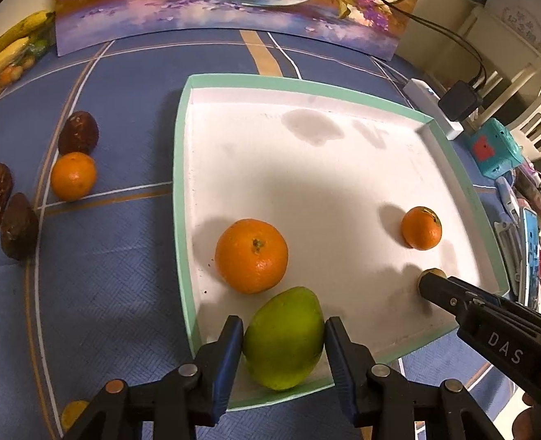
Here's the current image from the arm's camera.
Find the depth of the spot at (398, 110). 9.8 inches
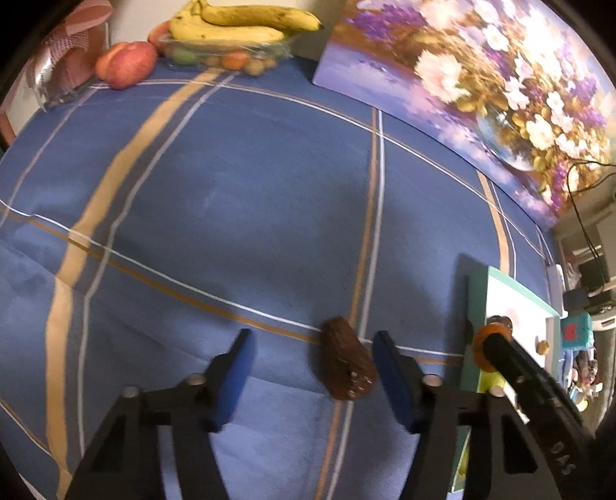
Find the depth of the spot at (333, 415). 5.6 inches
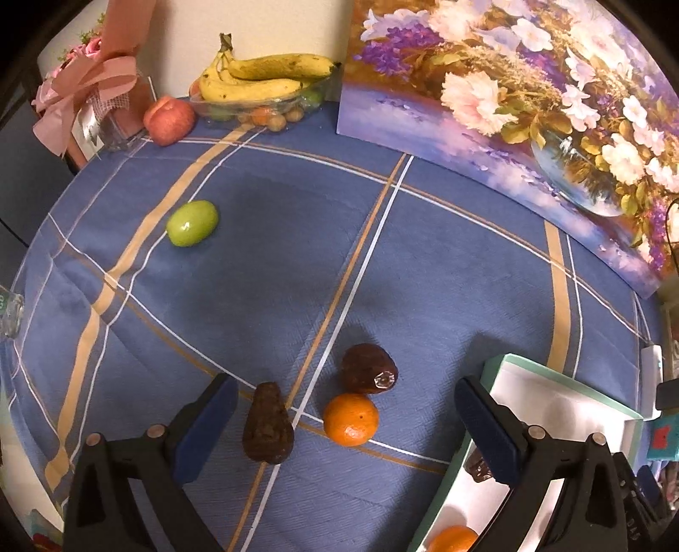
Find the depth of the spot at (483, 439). 3.0 inches
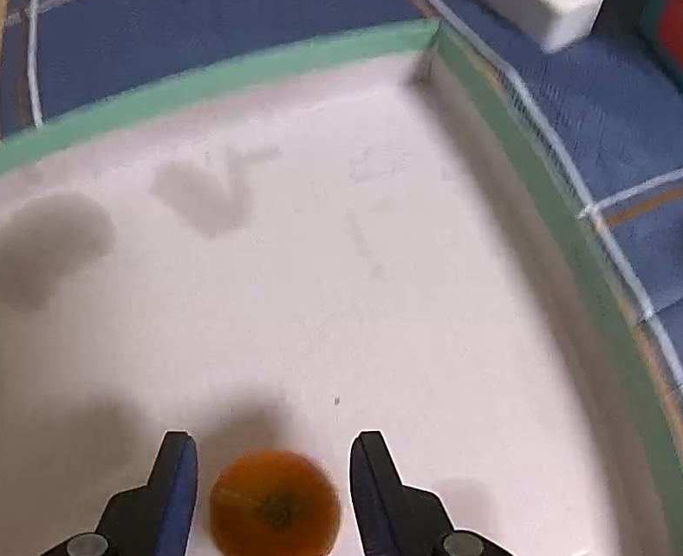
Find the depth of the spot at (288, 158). 7.8 inches
